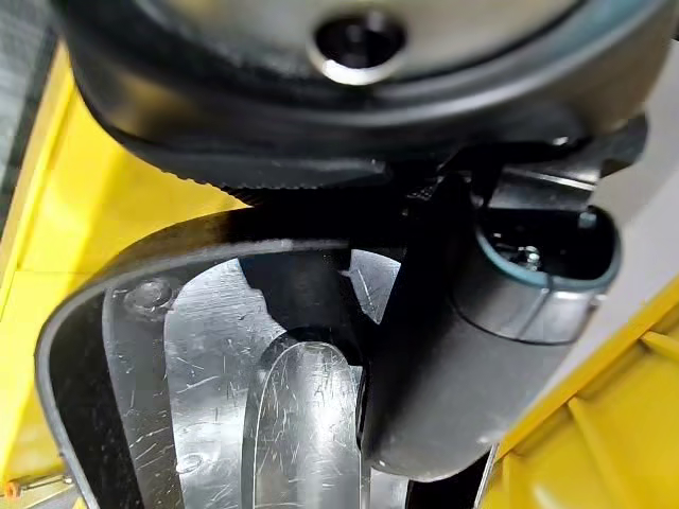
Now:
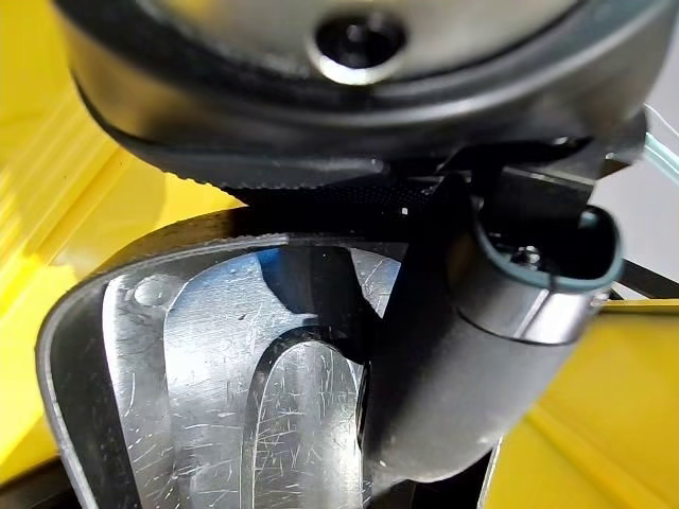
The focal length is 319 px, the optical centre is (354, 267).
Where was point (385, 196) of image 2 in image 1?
on the gripper
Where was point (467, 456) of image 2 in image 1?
on the gripper
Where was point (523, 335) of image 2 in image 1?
on the gripper
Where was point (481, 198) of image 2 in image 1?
on the gripper
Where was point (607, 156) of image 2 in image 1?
on the gripper
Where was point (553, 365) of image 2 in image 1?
on the gripper
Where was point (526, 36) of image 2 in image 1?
on the gripper
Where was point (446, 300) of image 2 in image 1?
on the gripper
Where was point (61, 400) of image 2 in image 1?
on the gripper
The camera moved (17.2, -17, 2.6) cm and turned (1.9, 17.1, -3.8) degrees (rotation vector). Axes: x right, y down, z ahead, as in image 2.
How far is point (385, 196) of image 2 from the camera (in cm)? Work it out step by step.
Same point in image 1: it moves with the camera, so can't triangulate
Estimated depth ≈ 8.2 cm
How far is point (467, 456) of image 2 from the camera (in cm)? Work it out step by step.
Same point in image 1: it moves with the camera, so can't triangulate
Estimated depth ≈ 8.6 cm
